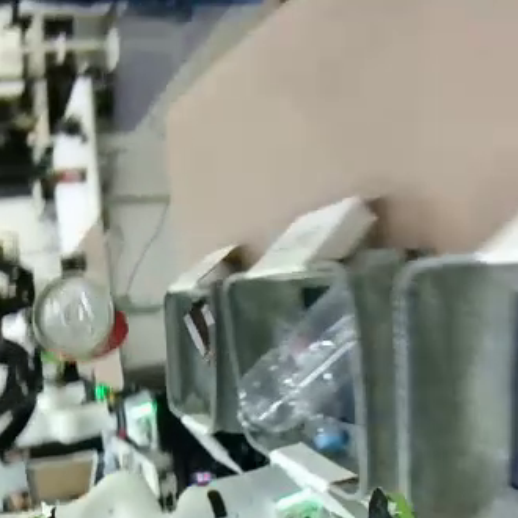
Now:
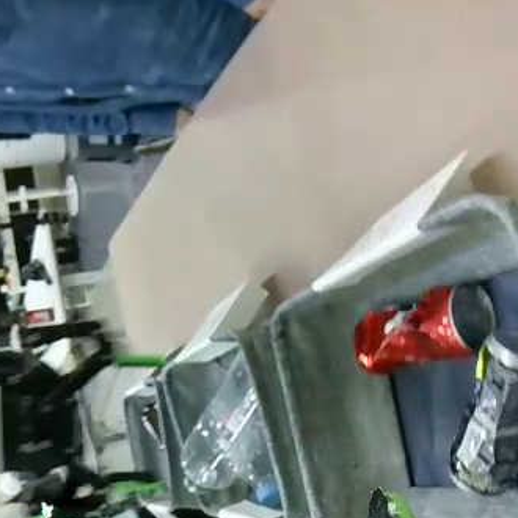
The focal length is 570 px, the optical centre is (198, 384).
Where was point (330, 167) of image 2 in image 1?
[489, 95]
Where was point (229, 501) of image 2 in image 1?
[285, 442]
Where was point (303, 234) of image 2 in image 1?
[434, 163]
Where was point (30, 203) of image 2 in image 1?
[67, 54]
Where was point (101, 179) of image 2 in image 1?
[147, 36]
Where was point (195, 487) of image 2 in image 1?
[249, 422]
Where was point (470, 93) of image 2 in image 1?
out of view
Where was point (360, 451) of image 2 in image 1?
[465, 438]
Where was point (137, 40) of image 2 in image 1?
out of view
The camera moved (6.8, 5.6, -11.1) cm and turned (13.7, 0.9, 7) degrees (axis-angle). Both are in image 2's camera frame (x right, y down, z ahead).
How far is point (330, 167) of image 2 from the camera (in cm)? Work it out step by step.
Match in image 1: (489, 95)
Lens distortion: too large to triangulate
Depth ≈ 52.8 cm
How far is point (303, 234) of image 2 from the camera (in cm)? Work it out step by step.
Match in image 1: (434, 163)
Lens distortion: too large to triangulate
Depth ≈ 59.7 cm
